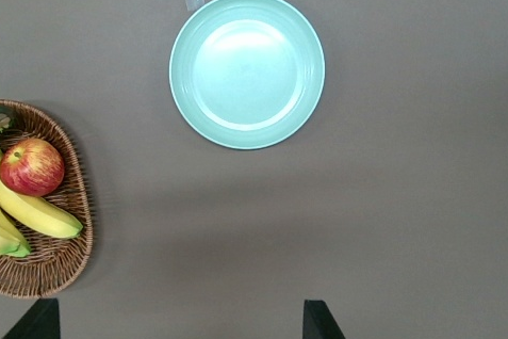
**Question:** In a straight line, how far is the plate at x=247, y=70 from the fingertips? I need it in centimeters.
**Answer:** 42 centimetres.

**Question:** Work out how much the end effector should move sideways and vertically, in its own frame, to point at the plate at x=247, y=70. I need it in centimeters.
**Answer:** 6 centimetres right, then 14 centimetres up.

